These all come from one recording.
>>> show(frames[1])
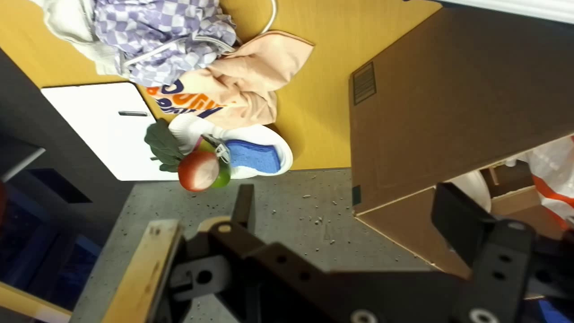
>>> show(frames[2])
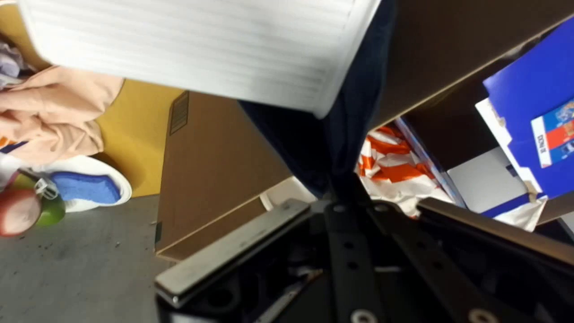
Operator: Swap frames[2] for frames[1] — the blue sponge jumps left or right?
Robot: Right.
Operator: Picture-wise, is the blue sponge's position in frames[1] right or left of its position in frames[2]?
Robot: Right.
